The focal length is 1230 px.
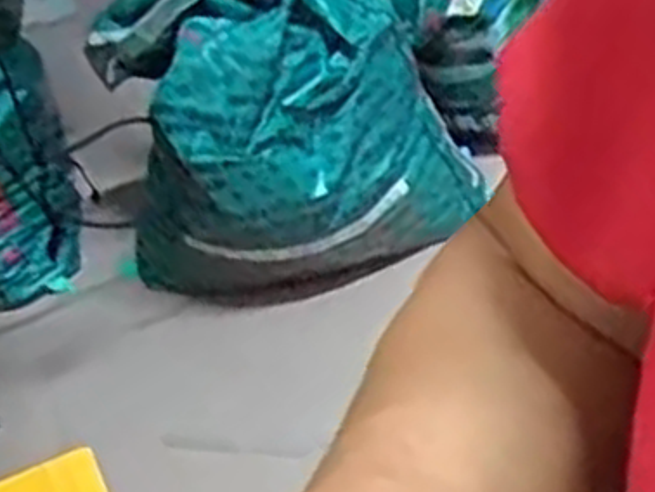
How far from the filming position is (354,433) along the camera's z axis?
0.940ft

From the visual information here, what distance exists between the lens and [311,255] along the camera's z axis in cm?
121.4

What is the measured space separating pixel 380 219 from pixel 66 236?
0.314m

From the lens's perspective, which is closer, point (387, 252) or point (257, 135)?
point (257, 135)

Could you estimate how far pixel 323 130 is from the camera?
1.153 metres

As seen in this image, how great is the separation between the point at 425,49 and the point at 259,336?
1.119 ft

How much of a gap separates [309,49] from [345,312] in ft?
1.008

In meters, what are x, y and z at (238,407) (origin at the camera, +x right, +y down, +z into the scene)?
(-0.090, 0.165, 1.249)

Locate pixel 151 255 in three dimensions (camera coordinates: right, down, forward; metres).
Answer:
(-0.170, 0.009, 1.197)

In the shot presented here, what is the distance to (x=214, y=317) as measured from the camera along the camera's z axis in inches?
49.71

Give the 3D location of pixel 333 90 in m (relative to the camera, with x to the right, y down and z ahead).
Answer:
(0.006, -0.145, 1.153)

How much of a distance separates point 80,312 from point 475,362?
39.74 inches

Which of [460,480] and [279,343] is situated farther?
[279,343]

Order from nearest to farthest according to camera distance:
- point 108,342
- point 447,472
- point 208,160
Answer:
point 447,472
point 208,160
point 108,342

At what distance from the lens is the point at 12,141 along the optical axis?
3.803ft

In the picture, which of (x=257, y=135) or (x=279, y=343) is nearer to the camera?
(x=257, y=135)

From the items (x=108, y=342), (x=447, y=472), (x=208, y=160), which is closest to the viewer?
(x=447, y=472)

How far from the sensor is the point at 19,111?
1.188m

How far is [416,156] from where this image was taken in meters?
1.245

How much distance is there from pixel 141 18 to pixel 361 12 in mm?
209

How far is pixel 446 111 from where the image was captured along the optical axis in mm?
1307

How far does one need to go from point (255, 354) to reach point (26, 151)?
305mm

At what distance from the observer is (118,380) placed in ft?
4.014
